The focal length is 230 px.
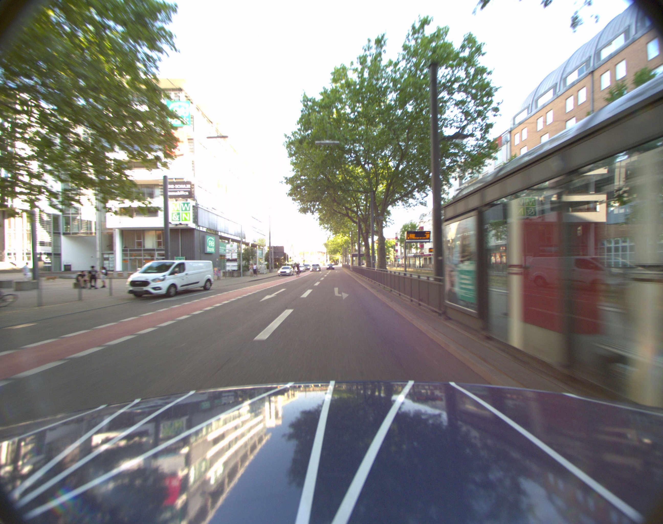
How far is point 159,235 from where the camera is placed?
124 ft

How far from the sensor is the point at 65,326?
23.7ft

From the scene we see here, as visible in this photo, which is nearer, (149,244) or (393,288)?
(393,288)

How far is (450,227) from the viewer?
484cm

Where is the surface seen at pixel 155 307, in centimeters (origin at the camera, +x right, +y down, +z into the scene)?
(-776, 186, 1021)

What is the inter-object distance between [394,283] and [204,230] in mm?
33496

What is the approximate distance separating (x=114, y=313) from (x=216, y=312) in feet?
13.7

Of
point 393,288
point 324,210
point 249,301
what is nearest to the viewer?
point 393,288

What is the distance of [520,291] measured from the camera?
3.41 m

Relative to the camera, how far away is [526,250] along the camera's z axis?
3.35 metres

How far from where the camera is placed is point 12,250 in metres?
35.4

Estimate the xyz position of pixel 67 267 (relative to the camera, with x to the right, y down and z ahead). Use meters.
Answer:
(-42.37, 0.50, 37.19)

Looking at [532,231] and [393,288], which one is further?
[393,288]

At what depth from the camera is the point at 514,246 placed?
3.22 m

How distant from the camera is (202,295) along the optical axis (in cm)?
1384

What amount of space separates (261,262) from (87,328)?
2429 inches

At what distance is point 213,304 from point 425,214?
255ft

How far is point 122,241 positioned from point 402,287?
1578 inches

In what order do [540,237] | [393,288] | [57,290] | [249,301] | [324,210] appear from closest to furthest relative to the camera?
1. [540,237]
2. [393,288]
3. [249,301]
4. [57,290]
5. [324,210]

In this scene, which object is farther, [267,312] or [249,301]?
[249,301]

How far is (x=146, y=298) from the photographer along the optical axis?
496 inches

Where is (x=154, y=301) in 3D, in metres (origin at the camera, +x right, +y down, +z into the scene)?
(-9.01, 1.86, 11.74)

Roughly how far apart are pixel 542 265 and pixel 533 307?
1.95ft
